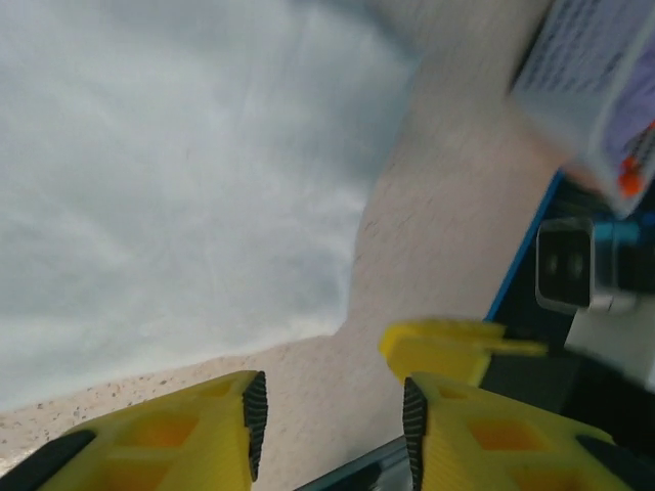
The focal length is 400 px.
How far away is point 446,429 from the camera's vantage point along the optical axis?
0.06 m

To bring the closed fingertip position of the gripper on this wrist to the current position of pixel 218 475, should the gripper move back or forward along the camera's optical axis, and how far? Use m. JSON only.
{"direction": "back", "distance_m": 0.033}

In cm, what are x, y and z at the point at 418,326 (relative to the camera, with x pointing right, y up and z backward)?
(4.4, -4.0, -19.5)

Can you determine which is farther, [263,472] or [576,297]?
[263,472]

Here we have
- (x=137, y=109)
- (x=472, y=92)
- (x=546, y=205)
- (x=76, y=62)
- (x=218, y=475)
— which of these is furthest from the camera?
(x=546, y=205)

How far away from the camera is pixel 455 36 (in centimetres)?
32.0

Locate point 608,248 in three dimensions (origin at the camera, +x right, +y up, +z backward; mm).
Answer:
(130, -1, -183)

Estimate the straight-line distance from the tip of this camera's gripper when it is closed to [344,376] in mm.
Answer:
348

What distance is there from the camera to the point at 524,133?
1.562 feet

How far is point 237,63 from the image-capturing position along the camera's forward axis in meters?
0.21

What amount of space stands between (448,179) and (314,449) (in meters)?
0.33

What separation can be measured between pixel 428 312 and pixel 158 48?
0.42 m

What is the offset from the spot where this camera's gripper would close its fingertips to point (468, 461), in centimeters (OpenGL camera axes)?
(1.9, 0.4, 3.8)

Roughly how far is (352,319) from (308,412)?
108mm

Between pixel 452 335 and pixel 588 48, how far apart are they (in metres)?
0.32

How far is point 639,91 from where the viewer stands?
477 millimetres

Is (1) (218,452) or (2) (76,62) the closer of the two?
(1) (218,452)

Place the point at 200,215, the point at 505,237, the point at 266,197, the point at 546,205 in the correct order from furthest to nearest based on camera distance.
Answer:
the point at 546,205 > the point at 505,237 > the point at 266,197 > the point at 200,215

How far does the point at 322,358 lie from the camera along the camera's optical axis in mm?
383

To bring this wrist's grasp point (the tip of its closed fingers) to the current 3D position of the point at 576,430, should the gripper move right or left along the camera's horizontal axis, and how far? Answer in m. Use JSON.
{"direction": "right", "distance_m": 0.039}

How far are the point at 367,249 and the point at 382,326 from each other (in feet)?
0.38

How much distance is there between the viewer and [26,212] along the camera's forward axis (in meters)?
0.17

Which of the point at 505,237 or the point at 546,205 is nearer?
the point at 505,237

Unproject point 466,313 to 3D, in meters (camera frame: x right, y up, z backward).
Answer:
(0.205, -0.102, -0.589)

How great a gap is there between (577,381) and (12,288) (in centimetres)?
24.8

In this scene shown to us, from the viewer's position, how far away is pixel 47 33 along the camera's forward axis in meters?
0.16

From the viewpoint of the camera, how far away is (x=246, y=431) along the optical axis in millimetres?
76
